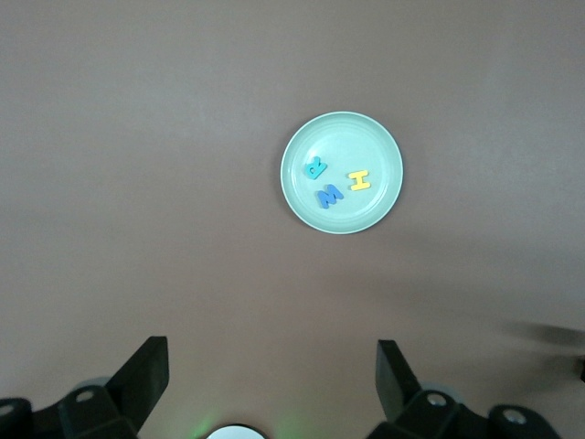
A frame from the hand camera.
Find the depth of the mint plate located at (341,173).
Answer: Roughly 60.1 cm.
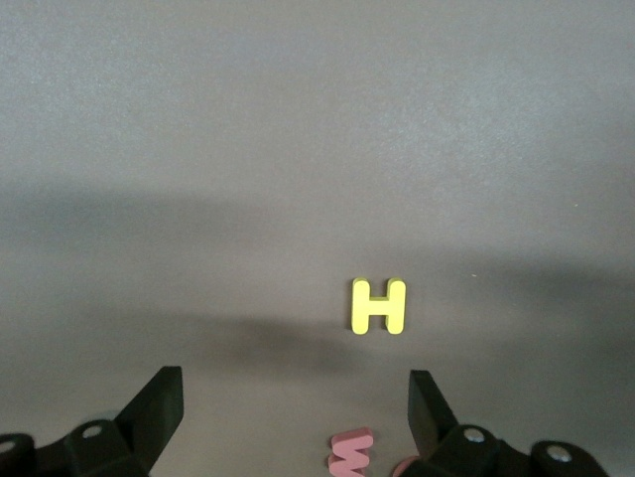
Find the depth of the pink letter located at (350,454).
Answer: Roughly 23.3 cm.
